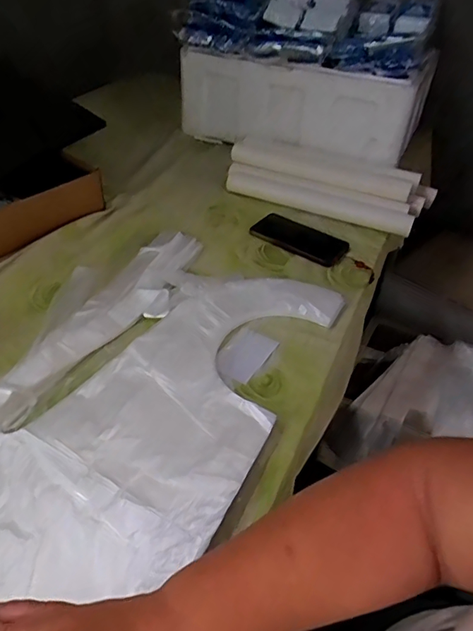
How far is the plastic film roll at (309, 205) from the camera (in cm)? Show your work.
Edge pixels: (227, 176), (410, 230)
Physical span ≈ 37.2 cm
Apparent span = √((410 - 227)² + (230 - 176)²) = 191 px
Focal length ≈ 460 px
Distance = focal length × physical span / apparent span = 460 × 37.2 / 191 = 89.6 cm
